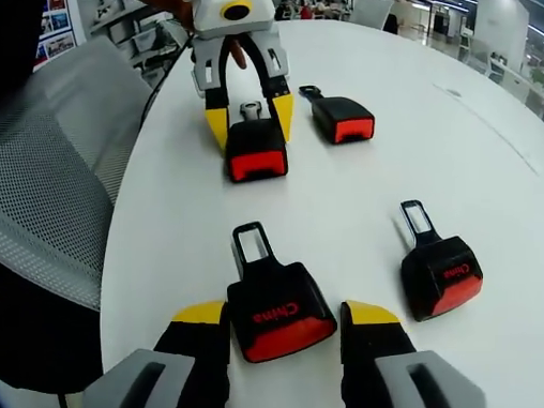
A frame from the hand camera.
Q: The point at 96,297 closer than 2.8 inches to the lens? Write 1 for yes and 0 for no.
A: 0
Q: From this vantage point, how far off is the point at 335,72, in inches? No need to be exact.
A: roughly 16 inches
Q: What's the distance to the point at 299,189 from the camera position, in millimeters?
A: roughly 194 millimeters
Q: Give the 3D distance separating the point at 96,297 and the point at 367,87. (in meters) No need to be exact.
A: roughly 0.48 meters
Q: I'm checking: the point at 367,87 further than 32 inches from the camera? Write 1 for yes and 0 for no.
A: 0
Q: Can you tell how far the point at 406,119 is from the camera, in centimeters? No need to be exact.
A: roughly 27 centimeters
